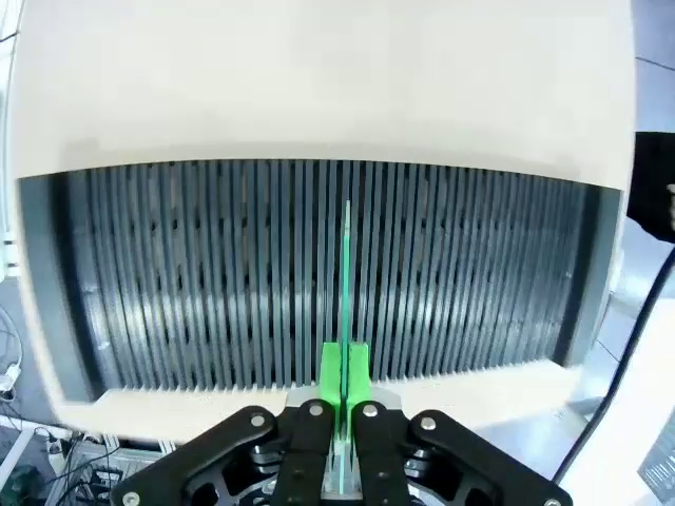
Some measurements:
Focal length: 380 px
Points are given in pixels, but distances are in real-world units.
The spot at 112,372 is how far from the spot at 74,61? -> Approximately 24.4 cm
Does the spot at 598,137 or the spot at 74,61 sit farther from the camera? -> The spot at 598,137
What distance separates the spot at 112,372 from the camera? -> Approximately 25.6 cm
